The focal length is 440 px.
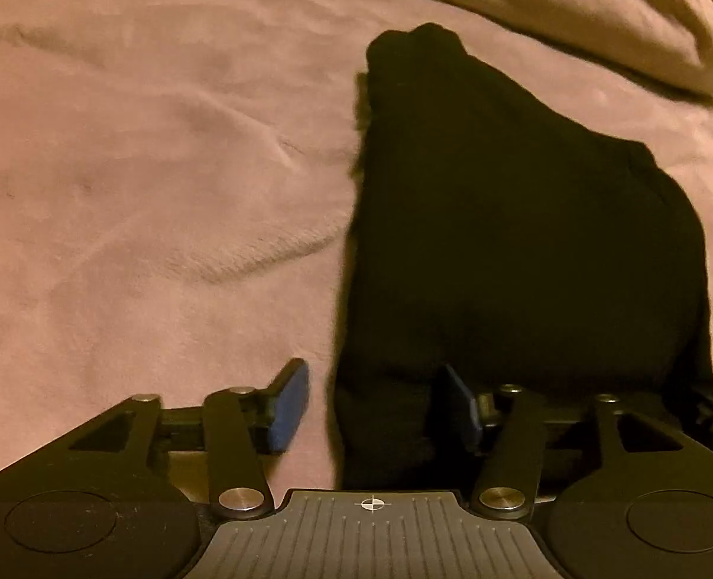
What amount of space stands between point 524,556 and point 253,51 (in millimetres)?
306

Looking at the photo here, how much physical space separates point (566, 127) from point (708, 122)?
439 millimetres

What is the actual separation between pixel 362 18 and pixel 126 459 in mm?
364

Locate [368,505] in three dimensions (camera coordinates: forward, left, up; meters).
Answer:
(0.064, -0.002, -0.034)

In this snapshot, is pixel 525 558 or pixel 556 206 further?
pixel 556 206

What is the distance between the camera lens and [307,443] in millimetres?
144

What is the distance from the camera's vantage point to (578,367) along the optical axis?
156mm

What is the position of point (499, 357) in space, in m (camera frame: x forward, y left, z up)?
(0.152, -0.051, -0.025)

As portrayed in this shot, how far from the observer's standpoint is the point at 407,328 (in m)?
0.149

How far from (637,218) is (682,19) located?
42.9 cm

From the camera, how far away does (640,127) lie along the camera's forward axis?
354 millimetres

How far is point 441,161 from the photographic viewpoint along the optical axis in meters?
0.191

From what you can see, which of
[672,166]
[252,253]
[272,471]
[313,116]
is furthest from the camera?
[672,166]

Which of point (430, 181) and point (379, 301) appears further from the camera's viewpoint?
point (430, 181)

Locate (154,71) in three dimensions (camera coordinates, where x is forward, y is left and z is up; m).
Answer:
(0.234, 0.129, 0.136)

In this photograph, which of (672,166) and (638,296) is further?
(672,166)

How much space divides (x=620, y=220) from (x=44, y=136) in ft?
1.032

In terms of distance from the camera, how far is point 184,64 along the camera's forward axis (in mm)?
242

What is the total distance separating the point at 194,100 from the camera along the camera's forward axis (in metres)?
0.224

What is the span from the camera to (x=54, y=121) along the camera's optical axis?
0.194 metres

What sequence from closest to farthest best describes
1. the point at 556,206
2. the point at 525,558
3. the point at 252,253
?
1. the point at 525,558
2. the point at 252,253
3. the point at 556,206

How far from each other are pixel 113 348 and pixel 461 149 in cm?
17.4

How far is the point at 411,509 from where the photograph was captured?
63 millimetres
